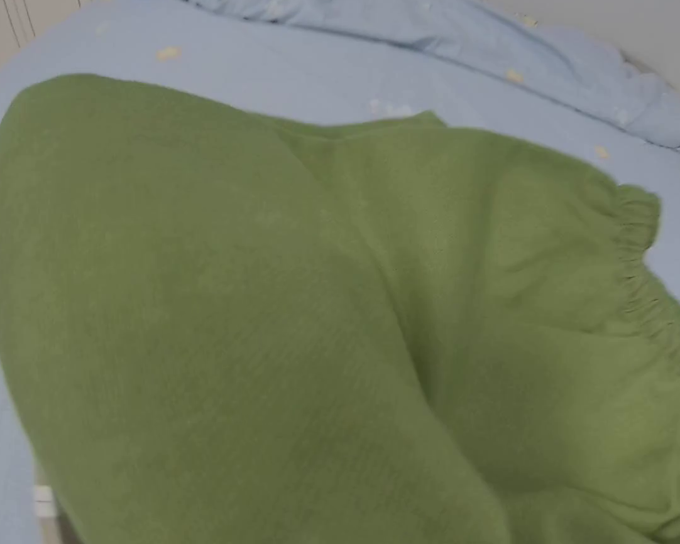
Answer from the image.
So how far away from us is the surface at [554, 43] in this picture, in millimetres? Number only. 437
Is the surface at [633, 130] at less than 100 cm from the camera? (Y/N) Y.
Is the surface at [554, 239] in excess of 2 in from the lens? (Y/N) Y.
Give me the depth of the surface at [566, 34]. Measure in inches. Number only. 21.0
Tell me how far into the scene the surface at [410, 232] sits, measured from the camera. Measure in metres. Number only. 0.104
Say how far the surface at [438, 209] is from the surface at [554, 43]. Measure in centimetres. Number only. 61.6
